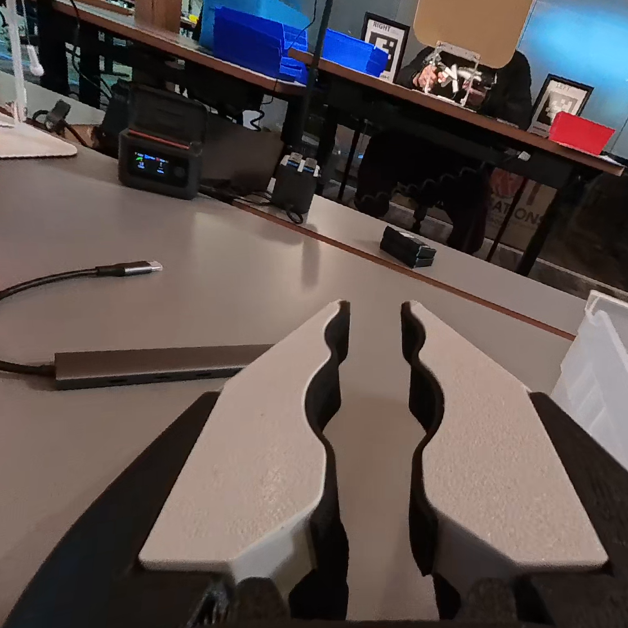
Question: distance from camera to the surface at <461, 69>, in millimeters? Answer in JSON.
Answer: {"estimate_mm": 1732}

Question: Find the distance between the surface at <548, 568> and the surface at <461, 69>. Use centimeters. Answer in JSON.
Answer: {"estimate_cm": 200.4}

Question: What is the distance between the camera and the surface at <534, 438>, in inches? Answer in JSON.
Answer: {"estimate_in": 3.0}

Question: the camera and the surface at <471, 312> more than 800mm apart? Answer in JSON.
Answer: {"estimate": false}

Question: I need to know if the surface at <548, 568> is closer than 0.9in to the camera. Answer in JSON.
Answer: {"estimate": false}

